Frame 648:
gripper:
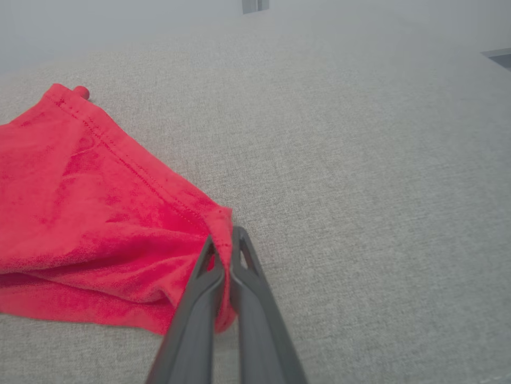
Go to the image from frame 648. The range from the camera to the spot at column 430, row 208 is 15.1 centimeters.
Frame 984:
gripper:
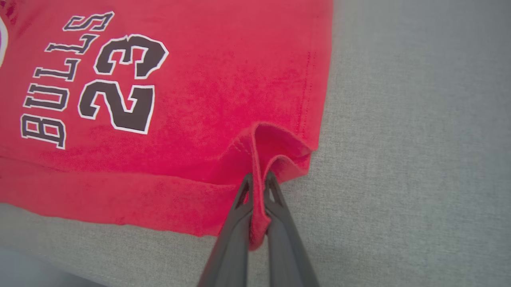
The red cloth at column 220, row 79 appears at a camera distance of 16.7 centimeters.
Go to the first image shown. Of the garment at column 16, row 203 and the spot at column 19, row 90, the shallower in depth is the garment at column 16, row 203.
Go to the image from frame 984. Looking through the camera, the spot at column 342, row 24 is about 17.3 centimeters away.
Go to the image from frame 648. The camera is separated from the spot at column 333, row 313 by 11.8 centimeters.
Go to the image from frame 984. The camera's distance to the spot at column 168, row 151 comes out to 16.0 centimeters.
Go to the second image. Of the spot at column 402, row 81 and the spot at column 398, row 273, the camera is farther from the spot at column 402, row 81.
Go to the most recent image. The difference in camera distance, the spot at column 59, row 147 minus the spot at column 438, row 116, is 2.5 centimeters.
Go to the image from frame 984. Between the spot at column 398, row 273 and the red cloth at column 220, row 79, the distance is 19.9 centimeters.
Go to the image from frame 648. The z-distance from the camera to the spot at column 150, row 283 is 11.6 centimeters.
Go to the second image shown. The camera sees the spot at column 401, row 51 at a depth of 16.2 centimeters.
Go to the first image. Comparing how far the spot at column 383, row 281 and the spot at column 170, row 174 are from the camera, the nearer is the spot at column 383, row 281.
